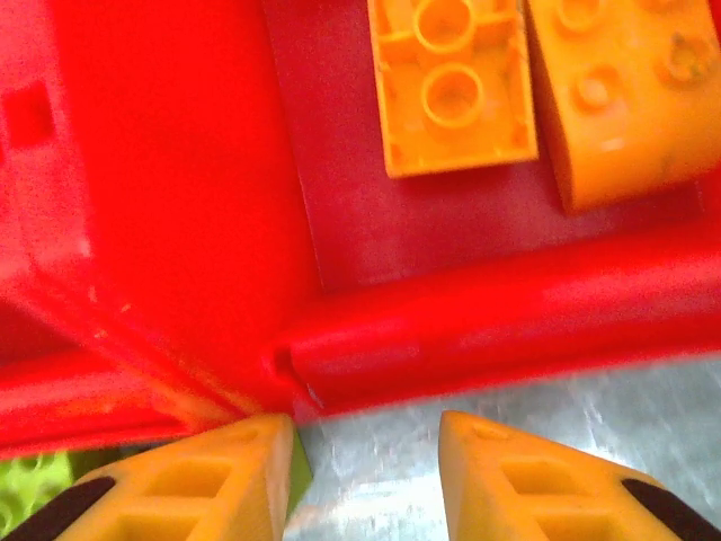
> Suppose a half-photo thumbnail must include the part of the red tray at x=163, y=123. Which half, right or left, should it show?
Left
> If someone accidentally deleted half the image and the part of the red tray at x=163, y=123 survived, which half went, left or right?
Right
